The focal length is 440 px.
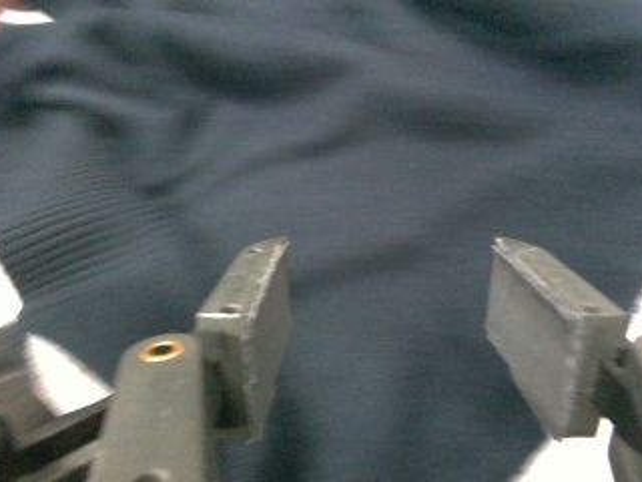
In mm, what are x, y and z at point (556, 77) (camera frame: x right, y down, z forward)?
(111, -77, 197)

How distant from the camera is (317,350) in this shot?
176 mm

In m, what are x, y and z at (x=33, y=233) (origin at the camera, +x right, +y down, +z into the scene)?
(-0.133, -0.003, 0.210)

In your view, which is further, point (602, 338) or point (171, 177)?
point (171, 177)

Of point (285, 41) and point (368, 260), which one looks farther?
point (285, 41)

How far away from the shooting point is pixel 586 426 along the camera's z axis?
72 mm

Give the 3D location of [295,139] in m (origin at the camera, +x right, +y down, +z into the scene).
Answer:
(-0.012, -0.051, 0.222)

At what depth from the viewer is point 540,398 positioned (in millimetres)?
81

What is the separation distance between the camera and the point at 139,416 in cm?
5.7

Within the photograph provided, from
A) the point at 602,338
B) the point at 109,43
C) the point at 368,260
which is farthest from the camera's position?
the point at 109,43

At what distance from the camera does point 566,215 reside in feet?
0.571

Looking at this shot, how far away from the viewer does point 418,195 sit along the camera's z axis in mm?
192

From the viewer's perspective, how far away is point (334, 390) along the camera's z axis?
16.7cm

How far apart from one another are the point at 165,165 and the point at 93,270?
0.068 metres

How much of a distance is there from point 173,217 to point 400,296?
0.391 feet

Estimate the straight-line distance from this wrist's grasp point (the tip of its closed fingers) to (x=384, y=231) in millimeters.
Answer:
76

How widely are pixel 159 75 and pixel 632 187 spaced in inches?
10.19

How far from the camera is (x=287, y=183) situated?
0.213 m

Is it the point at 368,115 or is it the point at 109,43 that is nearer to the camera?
the point at 368,115

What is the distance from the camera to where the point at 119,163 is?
248 millimetres

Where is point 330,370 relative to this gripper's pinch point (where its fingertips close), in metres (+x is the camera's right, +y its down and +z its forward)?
(-0.013, 0.042, 0.059)

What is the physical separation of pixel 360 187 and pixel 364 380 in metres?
0.086

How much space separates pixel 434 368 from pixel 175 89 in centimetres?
21.5

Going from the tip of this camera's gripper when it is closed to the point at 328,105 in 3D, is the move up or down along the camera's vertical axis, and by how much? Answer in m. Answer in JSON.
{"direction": "up", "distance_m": 0.078}

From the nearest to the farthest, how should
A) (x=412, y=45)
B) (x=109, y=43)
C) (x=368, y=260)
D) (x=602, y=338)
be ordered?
1. (x=602, y=338)
2. (x=368, y=260)
3. (x=412, y=45)
4. (x=109, y=43)

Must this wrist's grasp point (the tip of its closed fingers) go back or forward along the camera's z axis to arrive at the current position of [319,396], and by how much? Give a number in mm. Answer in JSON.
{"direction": "forward", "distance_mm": 56}

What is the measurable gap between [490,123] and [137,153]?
7.40 inches
